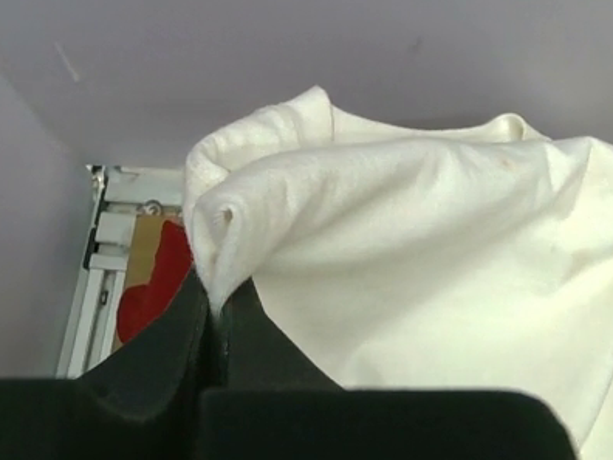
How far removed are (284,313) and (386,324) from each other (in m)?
0.051

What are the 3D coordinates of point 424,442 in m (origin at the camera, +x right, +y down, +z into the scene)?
(0.006, 0.011, 0.033)

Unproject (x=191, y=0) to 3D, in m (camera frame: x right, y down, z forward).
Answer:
(-0.049, -0.097, 0.247)

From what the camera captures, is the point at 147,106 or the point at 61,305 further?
the point at 61,305

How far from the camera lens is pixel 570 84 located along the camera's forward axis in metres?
0.286

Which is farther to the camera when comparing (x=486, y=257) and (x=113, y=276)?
(x=113, y=276)

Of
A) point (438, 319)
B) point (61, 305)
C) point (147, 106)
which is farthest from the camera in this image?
point (61, 305)

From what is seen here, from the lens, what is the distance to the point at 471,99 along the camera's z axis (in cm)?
30.5

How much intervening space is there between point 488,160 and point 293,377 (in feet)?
0.465

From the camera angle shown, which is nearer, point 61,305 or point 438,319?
point 438,319

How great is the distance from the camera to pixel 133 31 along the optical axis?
269 millimetres

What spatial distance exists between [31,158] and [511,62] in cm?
26.7

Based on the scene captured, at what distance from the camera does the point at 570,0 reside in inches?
9.23

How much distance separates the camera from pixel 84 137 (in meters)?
0.373

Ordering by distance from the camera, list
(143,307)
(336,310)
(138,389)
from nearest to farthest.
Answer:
(138,389) < (336,310) < (143,307)

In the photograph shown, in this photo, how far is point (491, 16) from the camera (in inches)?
9.69

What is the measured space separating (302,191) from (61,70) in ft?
0.693

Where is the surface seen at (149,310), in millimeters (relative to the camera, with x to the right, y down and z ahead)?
(-77, 39, 292)

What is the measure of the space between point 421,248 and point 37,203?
26.0cm

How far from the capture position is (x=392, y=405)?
0.034 m

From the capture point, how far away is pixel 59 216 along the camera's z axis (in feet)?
1.261

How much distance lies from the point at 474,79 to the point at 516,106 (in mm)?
32

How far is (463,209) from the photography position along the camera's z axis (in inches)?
7.60
